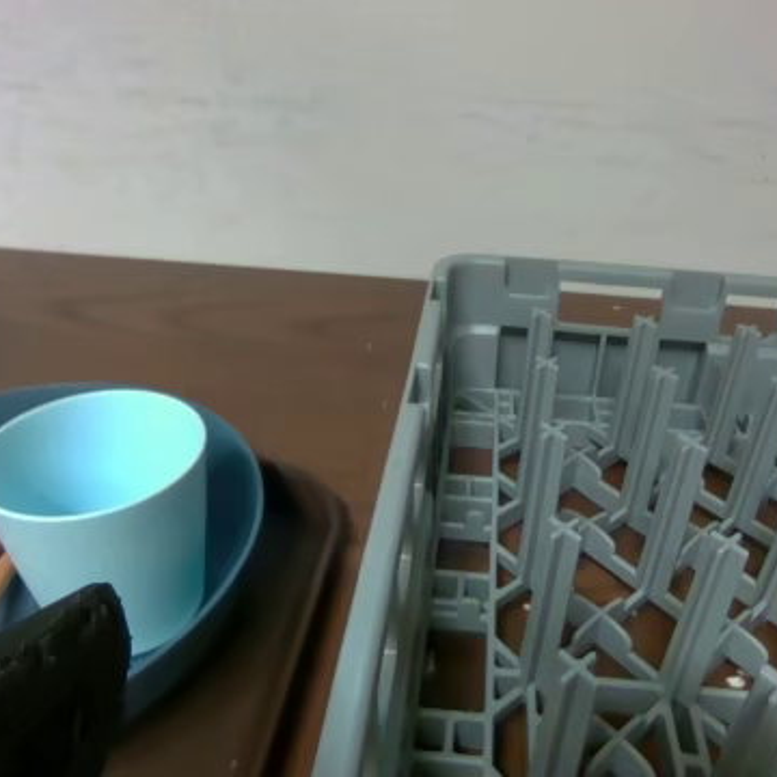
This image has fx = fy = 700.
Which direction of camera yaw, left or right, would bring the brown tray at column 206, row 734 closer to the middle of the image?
left
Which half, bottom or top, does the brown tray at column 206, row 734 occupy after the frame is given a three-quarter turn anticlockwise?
top
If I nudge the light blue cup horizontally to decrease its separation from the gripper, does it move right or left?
right
